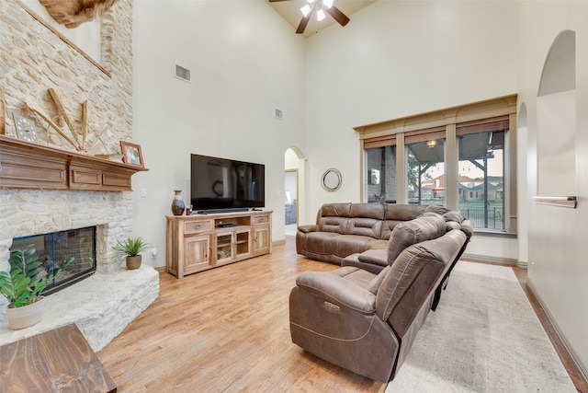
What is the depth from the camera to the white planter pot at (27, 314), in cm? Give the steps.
Edge pixels: (6, 315), (44, 307)
Physical size across the view ≈ 25.4 cm
Size in the image = √((44 - 6)² + (315 - 307)²) = 39 px
Focal length ≈ 240 px
Depth = focal length · physical size / size in the image = 240 · 25.4 / 39 = 156.3 cm
